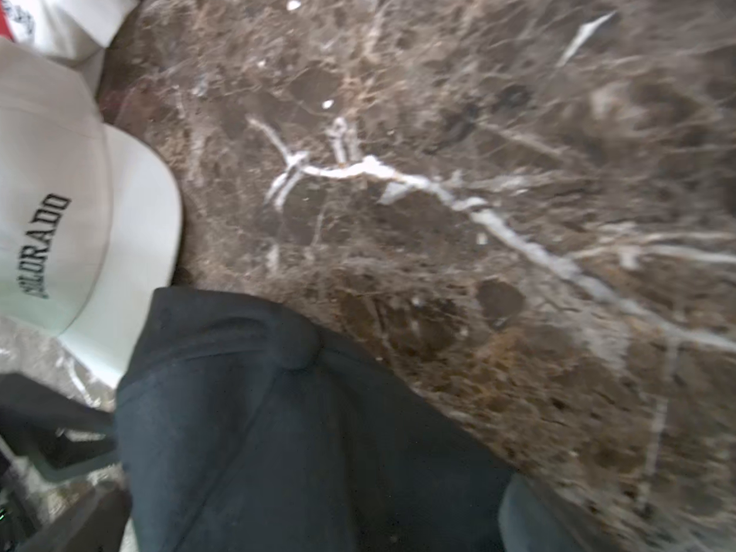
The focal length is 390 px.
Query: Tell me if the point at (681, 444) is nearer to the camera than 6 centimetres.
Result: No.
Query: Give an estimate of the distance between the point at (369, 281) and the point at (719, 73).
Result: 123 millimetres.
